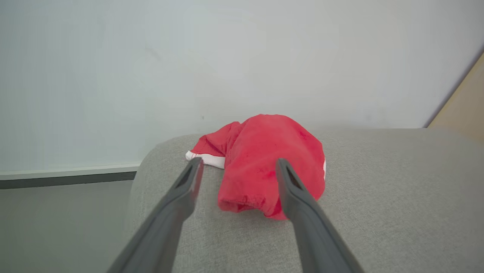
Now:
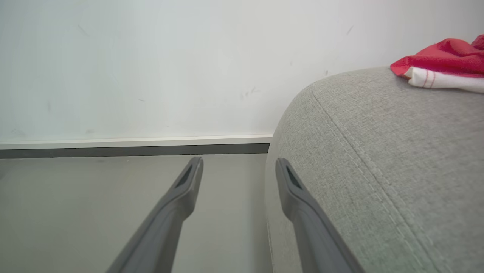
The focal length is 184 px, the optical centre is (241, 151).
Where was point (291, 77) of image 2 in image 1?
[176, 120]
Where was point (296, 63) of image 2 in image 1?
[178, 111]
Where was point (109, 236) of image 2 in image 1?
out of view
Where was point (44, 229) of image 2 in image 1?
out of view
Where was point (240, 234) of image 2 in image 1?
hidden
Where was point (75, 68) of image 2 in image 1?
out of view
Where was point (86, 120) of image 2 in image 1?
out of view
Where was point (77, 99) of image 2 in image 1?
out of view
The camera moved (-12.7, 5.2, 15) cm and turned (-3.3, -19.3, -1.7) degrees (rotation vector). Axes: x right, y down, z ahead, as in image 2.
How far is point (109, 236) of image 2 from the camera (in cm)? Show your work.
Match in image 1: out of view, so can't triangulate
Depth ≈ 40.3 cm
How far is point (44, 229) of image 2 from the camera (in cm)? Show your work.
Match in image 1: out of view, so can't triangulate
Depth ≈ 40.9 cm
